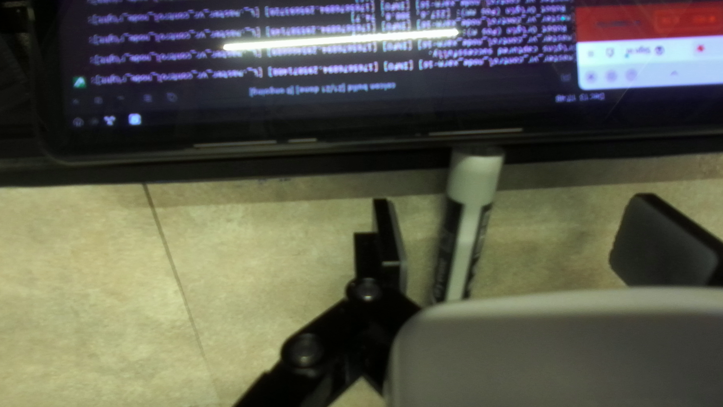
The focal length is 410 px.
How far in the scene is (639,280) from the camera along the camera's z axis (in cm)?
13.9

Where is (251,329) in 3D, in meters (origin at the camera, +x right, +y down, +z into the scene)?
(-0.054, 0.063, 0.207)

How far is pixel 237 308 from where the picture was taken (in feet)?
0.652

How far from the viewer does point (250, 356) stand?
21.7 cm

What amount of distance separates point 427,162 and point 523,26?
0.183 feet

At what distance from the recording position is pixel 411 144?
14.3 centimetres

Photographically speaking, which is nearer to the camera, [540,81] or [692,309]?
[692,309]

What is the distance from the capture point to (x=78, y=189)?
163 mm

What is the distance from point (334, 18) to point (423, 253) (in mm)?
104

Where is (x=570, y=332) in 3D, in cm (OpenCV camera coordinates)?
(3.9, 2.3, 7.4)

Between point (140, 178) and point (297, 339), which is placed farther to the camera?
point (140, 178)

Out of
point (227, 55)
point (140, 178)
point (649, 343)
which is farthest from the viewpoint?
point (140, 178)

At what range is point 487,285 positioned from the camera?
0.635 feet

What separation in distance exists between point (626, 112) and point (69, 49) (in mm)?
188

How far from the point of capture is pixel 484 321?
0.077 meters

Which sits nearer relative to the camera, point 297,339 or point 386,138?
point 297,339

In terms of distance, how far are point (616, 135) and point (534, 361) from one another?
0.358 feet

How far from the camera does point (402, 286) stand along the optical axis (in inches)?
4.58

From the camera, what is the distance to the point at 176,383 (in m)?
0.228

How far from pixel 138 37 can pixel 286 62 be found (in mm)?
48

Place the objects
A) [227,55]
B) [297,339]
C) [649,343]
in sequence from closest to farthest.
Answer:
[649,343] < [297,339] < [227,55]

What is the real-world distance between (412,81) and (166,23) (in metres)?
0.082

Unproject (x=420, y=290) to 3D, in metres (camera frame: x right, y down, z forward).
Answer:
(0.029, 0.040, 0.195)
